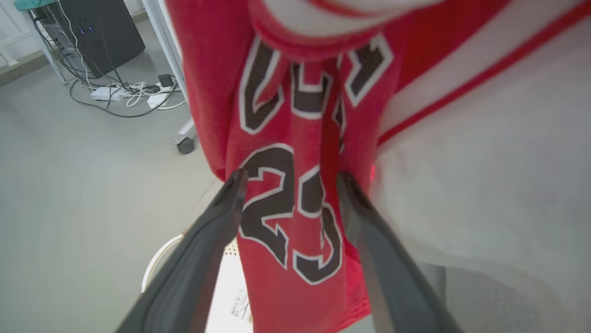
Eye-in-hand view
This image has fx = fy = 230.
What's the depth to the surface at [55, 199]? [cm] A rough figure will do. roughly 76 cm
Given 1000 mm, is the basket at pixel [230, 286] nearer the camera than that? yes
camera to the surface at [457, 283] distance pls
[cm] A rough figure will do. roughly 33 cm
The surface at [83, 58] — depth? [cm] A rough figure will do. roughly 137 cm
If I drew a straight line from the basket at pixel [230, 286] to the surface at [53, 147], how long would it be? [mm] roughly 1123 mm
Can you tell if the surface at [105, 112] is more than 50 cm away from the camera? yes
